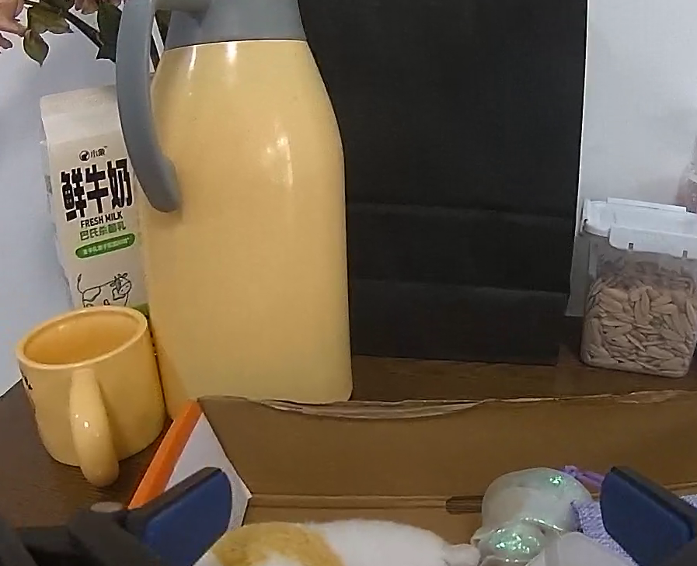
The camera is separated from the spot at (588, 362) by 45 centimeters.
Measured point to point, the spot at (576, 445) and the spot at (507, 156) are 23 centimeters apart.
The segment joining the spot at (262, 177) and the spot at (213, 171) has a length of 3 centimeters.
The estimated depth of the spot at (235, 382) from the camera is 35 centimeters.
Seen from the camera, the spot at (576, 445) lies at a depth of 28 centimeters.
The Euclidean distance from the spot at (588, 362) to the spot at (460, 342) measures 11 centimeters.
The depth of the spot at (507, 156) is 42 centimeters.
